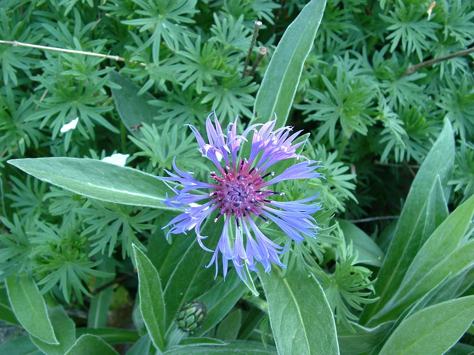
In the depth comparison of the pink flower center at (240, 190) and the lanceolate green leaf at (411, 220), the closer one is the pink flower center.
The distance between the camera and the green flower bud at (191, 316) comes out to 27cm.
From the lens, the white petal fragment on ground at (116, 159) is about 29cm away.
